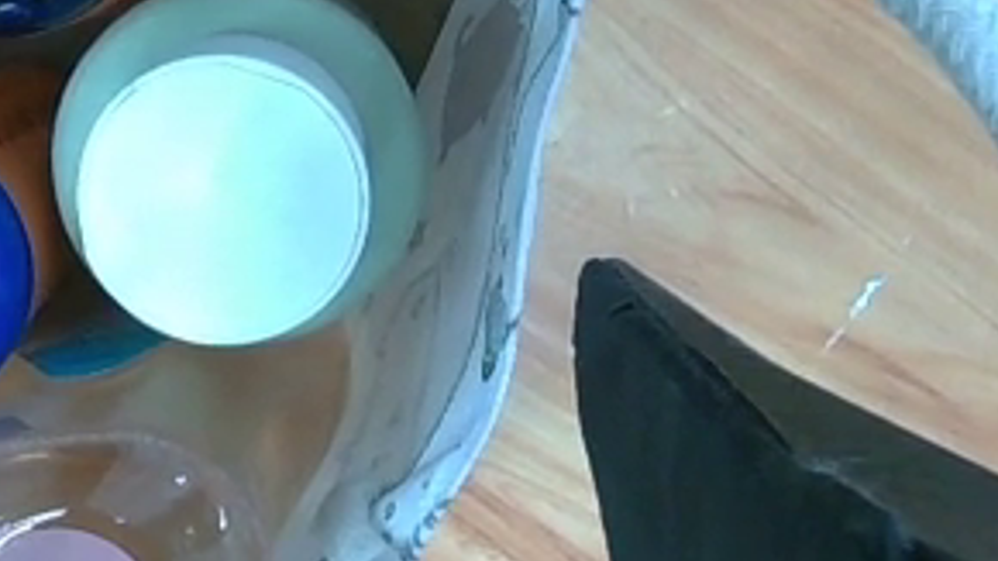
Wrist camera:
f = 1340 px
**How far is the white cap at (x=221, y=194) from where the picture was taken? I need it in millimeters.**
212 mm

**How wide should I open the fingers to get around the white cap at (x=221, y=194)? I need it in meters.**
0.048 m

